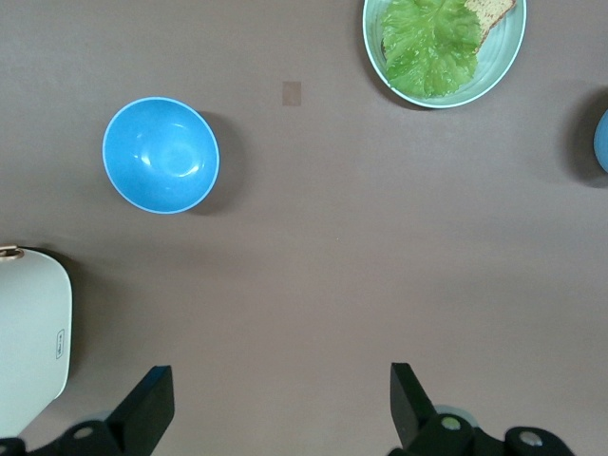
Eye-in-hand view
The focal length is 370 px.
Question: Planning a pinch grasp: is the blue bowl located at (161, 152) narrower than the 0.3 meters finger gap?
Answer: yes

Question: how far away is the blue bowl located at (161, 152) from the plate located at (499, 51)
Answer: approx. 0.447 meters

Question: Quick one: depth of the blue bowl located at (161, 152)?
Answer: approx. 0.471 meters

